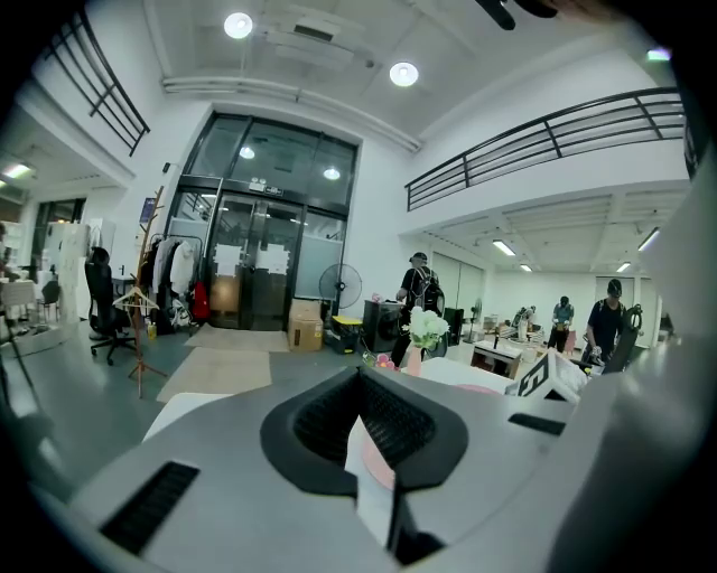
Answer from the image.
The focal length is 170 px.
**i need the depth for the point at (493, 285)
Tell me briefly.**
Looks like 634 centimetres.

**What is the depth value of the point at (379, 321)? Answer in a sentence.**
That's 301 centimetres.

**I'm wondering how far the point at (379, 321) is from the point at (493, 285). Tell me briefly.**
Close to 652 centimetres.

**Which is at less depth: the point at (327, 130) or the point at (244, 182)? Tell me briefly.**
The point at (244, 182).

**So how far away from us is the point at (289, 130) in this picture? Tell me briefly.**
314 centimetres or so.

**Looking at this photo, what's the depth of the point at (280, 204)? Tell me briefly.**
Around 318 centimetres.

